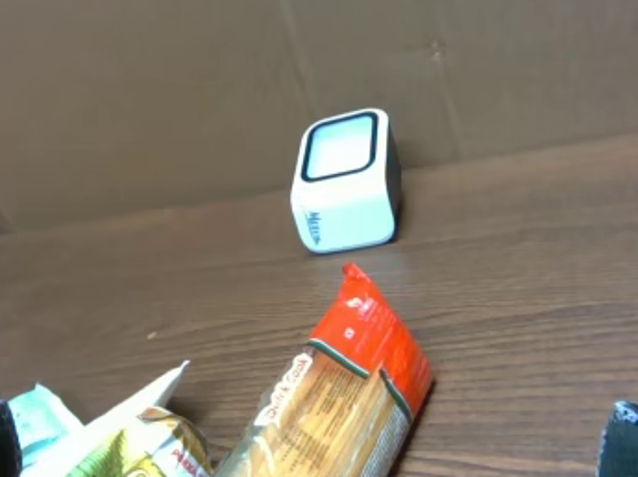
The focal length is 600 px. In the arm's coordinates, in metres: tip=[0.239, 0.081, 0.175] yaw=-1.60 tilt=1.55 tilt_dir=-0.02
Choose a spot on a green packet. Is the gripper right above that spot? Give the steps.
Green packet: pixel (137, 476)
Where the gripper would land: below the picture
Gap right in the picture ~ -0.150 m
Gap up in the picture ~ 0.156 m
Picture right, in the arm's axes = (cos(yaw), sin(yaw)) = (cos(-1.60), sin(-1.60)) = (-0.029, -1.000)
Picture up, in the arm's axes = (-sin(yaw), cos(yaw)) = (1.000, -0.029)
Move = gap right * picture right + gap up * picture up = -0.150 * (-0.029, -1.000) + 0.156 * (1.000, -0.029) = (0.160, 0.145) m
Target = tip + move = (0.239, 0.081) + (0.160, 0.145) = (0.399, 0.226) m
Length of the move = sqrt(0.160**2 + 0.145**2) = 0.216 m
Lined up (within 0.02 m)? 0.216 >= 0.02, so no
